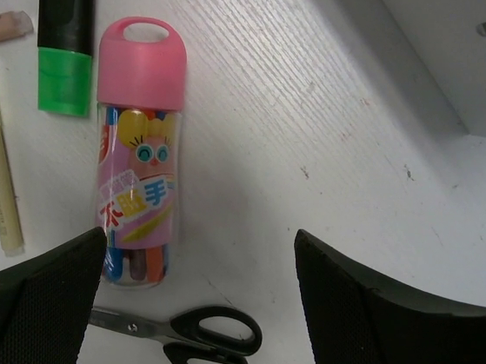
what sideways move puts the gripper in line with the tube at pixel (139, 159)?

2.9 centimetres to the left.

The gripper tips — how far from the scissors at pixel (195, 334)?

11.0 centimetres.

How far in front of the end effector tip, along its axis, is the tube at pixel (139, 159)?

3.5 centimetres.

